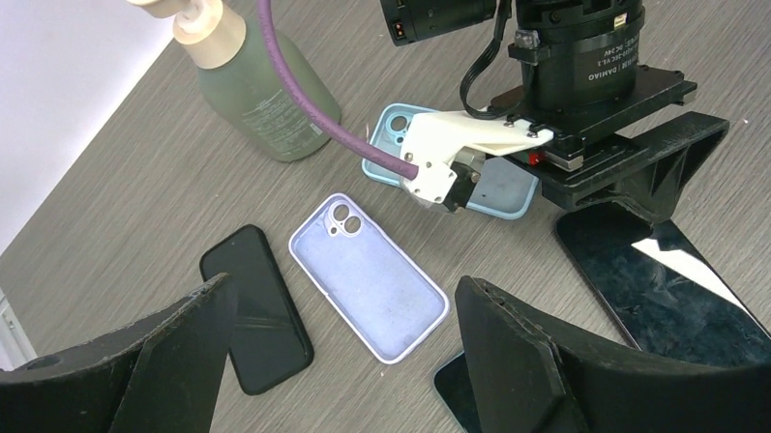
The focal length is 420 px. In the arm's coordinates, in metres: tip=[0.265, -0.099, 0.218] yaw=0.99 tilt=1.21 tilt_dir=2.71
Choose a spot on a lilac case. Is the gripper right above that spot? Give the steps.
Lilac case: pixel (385, 297)
Going straight down, the gripper lands at: (447, 329)
Offset right in the picture ≈ -0.051 m
Offset up in the picture ≈ 0.028 m
Picture right, in the arm's axes = (cos(yaw), sin(yaw)) = (cos(0.99), sin(0.99)) = (0.549, 0.836)
Picture up, in the arm's axes = (-sin(yaw), cos(yaw)) = (-0.836, 0.549)
Move = offset right × picture right + offset up × picture up = -0.051 × (0.549, 0.836) + 0.028 × (-0.836, 0.549) = (-0.051, -0.027) m
New position = tip + move = (0.265, -0.099) + (-0.051, -0.027) = (0.214, -0.126) m
Length of the move = √((-0.051)² + (-0.027)²) = 0.058 m
Lined up (within 0.02 m)? 0.058 ≥ 0.02, so no
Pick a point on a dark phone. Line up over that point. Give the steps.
Dark phone: pixel (684, 319)
Going straight down, the gripper lands at: (447, 329)
Offset right in the picture ≈ 0.158 m
Offset up in the picture ≈ 0.002 m
Picture right, in the arm's axes = (cos(yaw), sin(yaw)) = (cos(0.99), sin(0.99)) = (0.549, 0.836)
Picture up, in the arm's axes = (-sin(yaw), cos(yaw)) = (-0.836, 0.549)
Move = offset right × picture right + offset up × picture up = 0.158 × (0.549, 0.836) + 0.002 × (-0.836, 0.549) = (0.085, 0.133) m
New position = tip + move = (0.265, -0.099) + (0.085, 0.133) = (0.350, 0.034) m
Length of the move = √(0.085² + 0.133²) = 0.158 m
Lined up already (within 0.02 m)? 0.158 ≥ 0.02, so no
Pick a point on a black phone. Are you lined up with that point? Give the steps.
Black phone: pixel (271, 345)
Going straight down, the gripper lands at: (447, 329)
Offset right in the picture ≈ -0.154 m
Offset up in the picture ≈ -0.011 m
Picture right, in the arm's axes = (cos(yaw), sin(yaw)) = (cos(0.99), sin(0.99)) = (0.549, 0.836)
Picture up, in the arm's axes = (-sin(yaw), cos(yaw)) = (-0.836, 0.549)
Move = offset right × picture right + offset up × picture up = -0.154 × (0.549, 0.836) + (-0.011) × (-0.836, 0.549) = (-0.075, -0.135) m
New position = tip + move = (0.265, -0.099) + (-0.075, -0.135) = (0.190, -0.234) m
Length of the move = √((-0.075)² + (-0.135)²) = 0.154 m
Lined up (within 0.02 m)? 0.154 ≥ 0.02, so no
